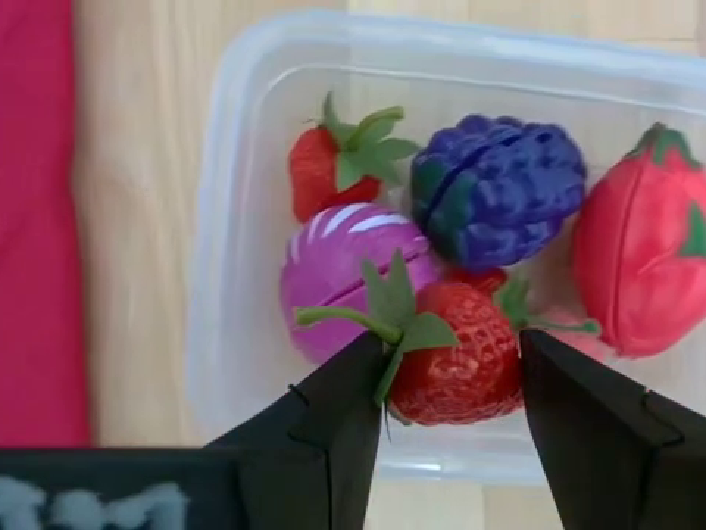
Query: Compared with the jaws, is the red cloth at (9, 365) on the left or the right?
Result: left
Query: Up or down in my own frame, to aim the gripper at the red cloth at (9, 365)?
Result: down
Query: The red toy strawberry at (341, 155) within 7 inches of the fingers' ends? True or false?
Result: true
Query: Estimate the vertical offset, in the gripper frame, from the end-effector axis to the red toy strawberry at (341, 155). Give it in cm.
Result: up by 3.7 centimetres
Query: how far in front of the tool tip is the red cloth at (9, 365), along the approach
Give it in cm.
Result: about 4.7 centimetres
